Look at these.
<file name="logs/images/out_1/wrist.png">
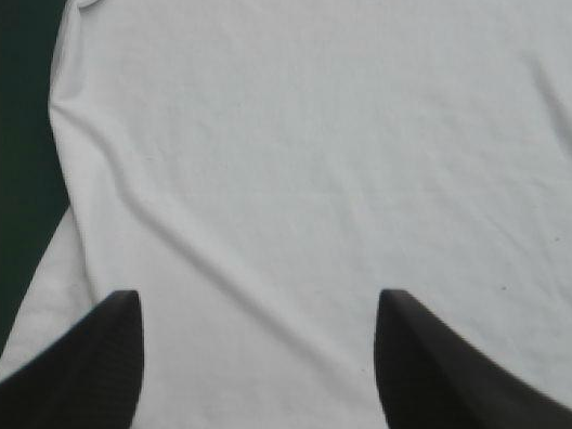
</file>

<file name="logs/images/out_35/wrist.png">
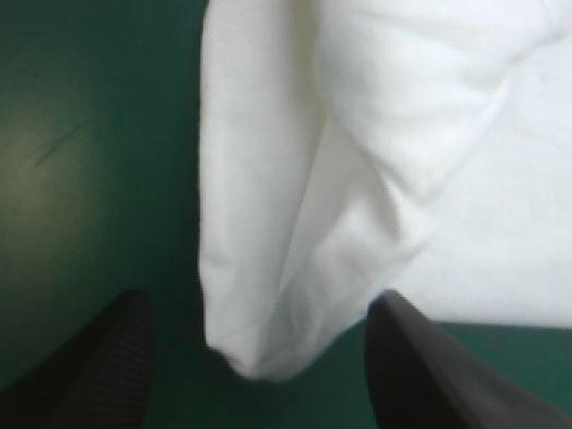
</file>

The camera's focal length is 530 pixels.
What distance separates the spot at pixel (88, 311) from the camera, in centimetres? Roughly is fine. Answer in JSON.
{"answer_cm": 15}
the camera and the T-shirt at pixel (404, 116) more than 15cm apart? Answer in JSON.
{"answer": false}
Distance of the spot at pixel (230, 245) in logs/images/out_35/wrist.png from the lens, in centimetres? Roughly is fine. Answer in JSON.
{"answer_cm": 13}
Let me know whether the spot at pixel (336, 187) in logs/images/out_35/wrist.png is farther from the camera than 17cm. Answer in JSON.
{"answer": false}
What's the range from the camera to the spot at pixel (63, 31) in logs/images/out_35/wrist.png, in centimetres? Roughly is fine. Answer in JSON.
{"answer_cm": 14}
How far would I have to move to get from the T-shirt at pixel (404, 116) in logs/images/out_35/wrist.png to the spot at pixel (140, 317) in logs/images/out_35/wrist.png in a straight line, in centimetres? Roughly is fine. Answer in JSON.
{"answer_cm": 6}
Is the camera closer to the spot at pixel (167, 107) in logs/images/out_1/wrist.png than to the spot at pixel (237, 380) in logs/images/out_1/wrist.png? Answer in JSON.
{"answer": false}
